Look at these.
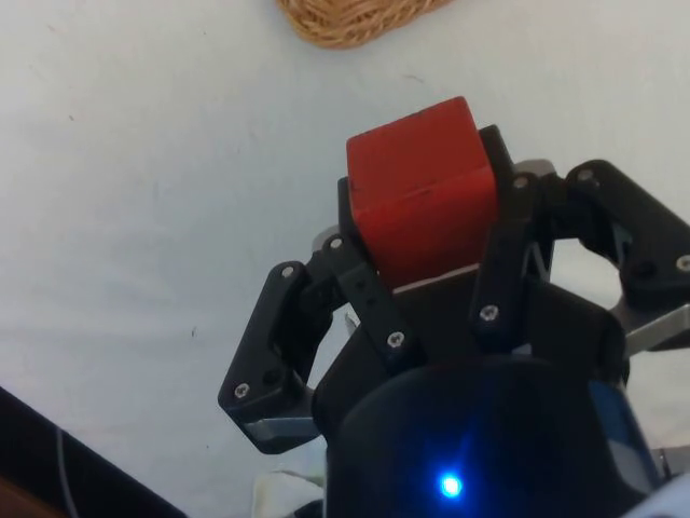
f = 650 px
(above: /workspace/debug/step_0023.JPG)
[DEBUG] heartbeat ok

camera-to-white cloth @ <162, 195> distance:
55.2 cm
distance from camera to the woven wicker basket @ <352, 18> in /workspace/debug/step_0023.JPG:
39.8 cm
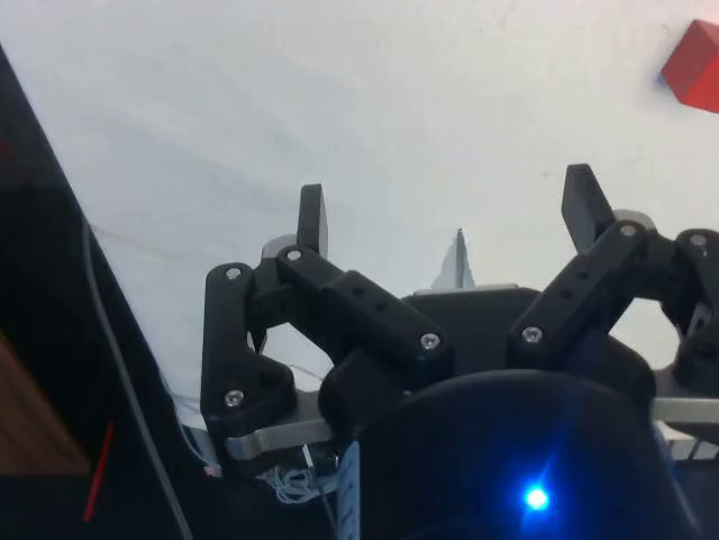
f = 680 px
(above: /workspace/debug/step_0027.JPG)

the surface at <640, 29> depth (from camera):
55.1 cm
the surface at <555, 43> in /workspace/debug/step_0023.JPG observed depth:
47.7 cm
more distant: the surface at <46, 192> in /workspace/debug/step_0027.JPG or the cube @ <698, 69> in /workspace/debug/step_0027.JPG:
The surface at <46, 192> in /workspace/debug/step_0027.JPG
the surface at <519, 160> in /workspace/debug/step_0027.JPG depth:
64.3 cm
